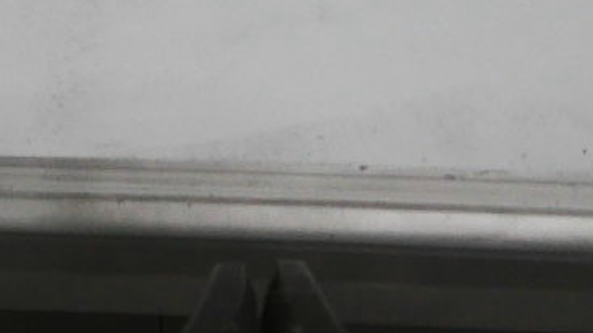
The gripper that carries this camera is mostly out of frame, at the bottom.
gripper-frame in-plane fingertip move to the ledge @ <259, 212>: Right 0.002 meters / down 0.032 meters.
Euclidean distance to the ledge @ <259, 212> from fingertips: 0.094 meters.
